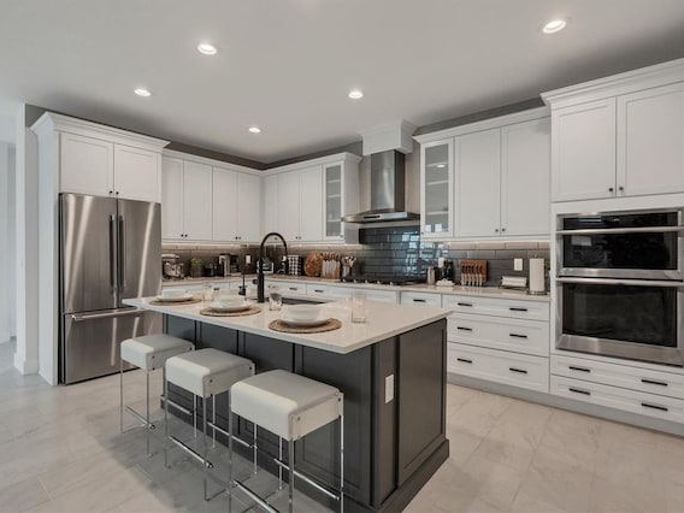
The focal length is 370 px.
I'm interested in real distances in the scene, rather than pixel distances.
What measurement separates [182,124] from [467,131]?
321cm

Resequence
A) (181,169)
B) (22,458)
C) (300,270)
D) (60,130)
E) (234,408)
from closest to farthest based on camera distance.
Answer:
(234,408)
(22,458)
(60,130)
(181,169)
(300,270)

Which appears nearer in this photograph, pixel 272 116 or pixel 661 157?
pixel 661 157

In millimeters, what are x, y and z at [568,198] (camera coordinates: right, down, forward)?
(1801, -464, 3007)

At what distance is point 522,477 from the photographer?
85.1 inches

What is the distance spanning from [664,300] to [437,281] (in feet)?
6.55

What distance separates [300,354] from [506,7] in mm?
2435

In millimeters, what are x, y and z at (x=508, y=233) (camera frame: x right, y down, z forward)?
(1601, -226, 3629)

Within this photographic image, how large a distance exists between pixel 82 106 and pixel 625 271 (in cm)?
505

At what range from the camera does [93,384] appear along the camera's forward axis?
11.8 feet

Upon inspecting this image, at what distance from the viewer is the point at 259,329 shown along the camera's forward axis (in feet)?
5.88

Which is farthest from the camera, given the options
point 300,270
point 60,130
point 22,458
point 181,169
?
point 300,270

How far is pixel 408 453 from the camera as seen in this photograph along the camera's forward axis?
200cm

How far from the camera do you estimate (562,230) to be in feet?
9.97

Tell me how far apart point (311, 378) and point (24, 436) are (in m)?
2.19

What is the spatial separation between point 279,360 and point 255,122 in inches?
122

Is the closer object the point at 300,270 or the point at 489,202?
the point at 489,202

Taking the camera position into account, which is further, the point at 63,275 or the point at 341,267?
the point at 341,267

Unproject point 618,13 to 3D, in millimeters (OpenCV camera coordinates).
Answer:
(1736, -1526, 2384)

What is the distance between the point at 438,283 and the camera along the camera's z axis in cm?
405

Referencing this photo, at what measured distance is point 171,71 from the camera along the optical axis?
3.08 meters

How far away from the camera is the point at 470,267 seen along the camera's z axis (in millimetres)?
4086

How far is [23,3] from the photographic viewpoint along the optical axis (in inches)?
88.0
